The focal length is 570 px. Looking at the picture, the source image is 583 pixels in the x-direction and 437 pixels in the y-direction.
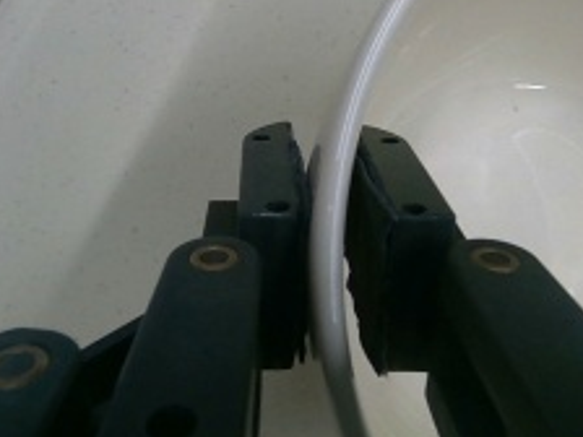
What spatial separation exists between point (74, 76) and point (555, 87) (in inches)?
4.32

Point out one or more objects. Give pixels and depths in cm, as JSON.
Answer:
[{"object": "bowl", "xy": [534, 149], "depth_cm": 13.2}]

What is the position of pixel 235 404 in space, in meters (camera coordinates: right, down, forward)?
(-0.005, 0.018, 0.054)

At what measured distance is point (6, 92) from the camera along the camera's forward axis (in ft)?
0.397

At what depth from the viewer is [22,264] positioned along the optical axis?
122 mm

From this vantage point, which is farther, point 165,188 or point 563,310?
point 165,188

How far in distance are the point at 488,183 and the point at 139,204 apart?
0.080 metres

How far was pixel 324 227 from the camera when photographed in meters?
0.083

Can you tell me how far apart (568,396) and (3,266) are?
11.1cm

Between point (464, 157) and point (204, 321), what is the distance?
8.6 centimetres

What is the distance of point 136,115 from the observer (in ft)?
0.416

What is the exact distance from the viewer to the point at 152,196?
0.127 m

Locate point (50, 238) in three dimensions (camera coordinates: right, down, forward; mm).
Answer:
(-53, 4, 123)

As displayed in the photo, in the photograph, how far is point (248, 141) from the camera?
4.08 inches

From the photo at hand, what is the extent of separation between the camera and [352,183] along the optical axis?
0.095 metres

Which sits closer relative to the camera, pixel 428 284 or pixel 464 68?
pixel 428 284

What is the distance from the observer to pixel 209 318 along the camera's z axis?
6.6 cm
